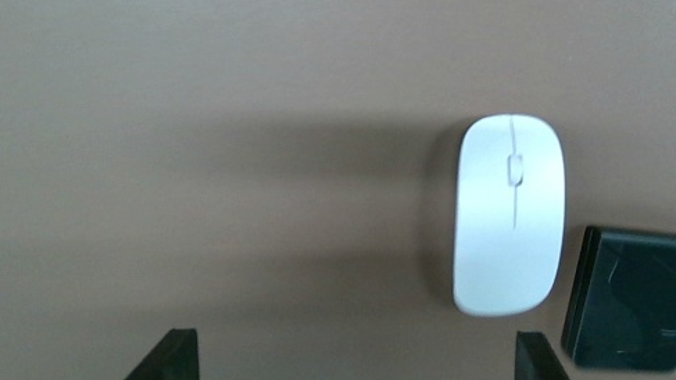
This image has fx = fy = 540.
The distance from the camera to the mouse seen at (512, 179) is 11.0 in.
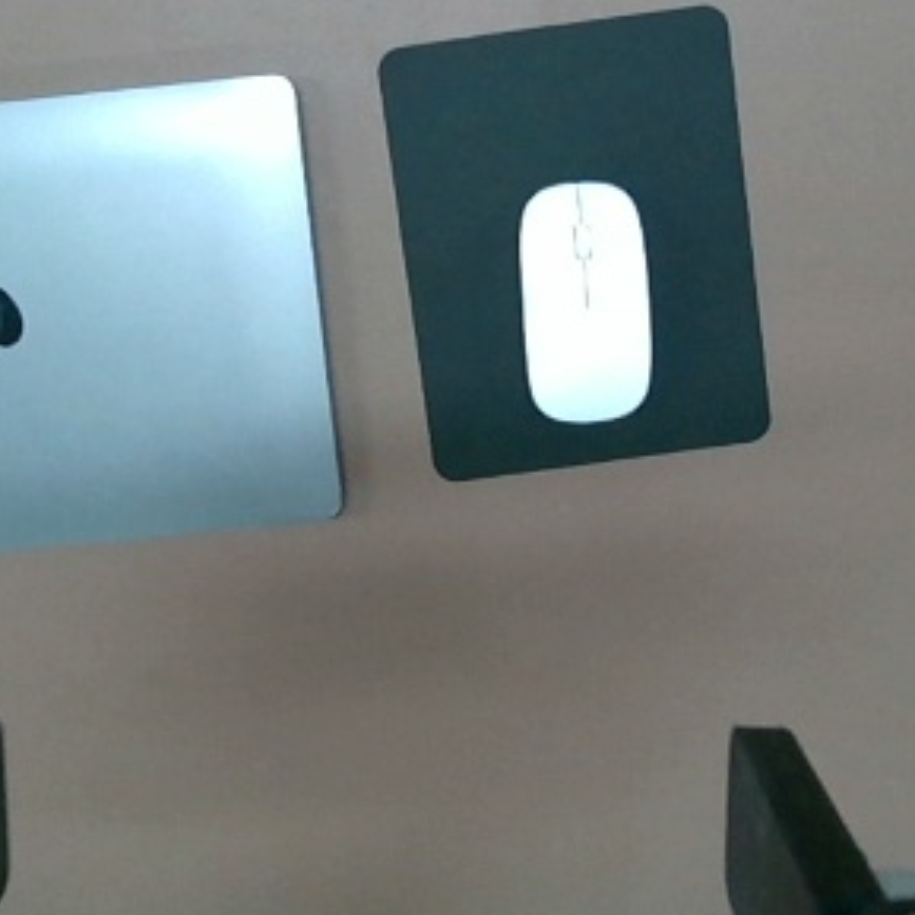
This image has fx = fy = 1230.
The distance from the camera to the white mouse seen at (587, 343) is 22.9 in.
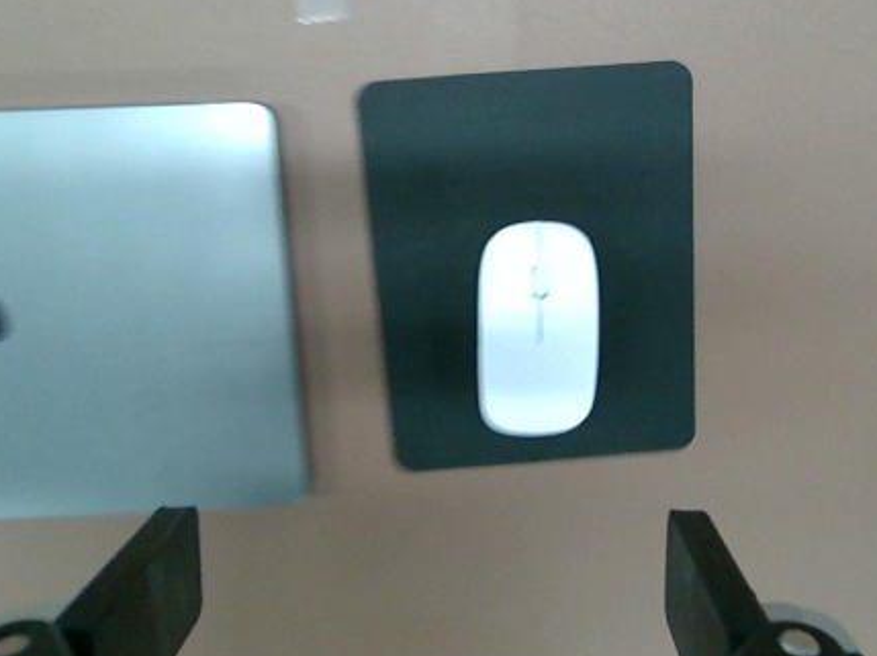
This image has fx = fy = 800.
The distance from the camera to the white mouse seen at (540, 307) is 15.7 in.
